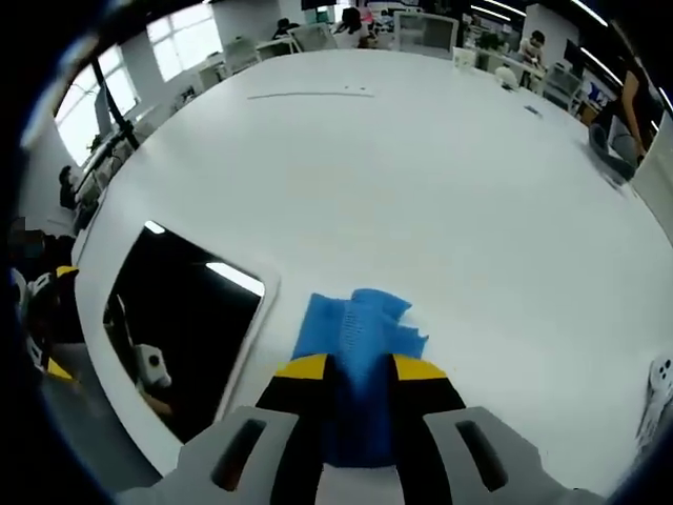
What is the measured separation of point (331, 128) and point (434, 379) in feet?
0.930

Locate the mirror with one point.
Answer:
(174, 316)

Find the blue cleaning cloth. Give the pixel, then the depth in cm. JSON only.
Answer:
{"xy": [358, 326], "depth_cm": 10.7}

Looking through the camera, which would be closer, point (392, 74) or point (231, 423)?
point (231, 423)

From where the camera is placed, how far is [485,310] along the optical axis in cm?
13.4

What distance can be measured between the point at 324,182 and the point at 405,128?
0.141m

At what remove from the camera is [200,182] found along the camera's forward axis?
0.227 m

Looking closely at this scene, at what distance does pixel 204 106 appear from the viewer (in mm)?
426

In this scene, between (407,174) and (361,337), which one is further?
(407,174)

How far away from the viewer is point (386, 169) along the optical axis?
204 millimetres

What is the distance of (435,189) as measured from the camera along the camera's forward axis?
0.188 metres

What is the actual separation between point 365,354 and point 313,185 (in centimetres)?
15.6

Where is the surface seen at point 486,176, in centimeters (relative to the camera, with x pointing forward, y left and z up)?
(19.8, -15.2, 8.9)

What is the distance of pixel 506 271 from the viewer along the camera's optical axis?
0.478 ft

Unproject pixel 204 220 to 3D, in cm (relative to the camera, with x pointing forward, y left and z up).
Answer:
(19.3, 14.8, 3.8)

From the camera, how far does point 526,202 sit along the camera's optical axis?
17.9 centimetres

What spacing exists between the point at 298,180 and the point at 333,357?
0.167m

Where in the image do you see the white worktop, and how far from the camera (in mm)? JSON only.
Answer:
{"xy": [442, 179], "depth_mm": 196}

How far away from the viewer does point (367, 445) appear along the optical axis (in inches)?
3.17

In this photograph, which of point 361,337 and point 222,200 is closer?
point 361,337
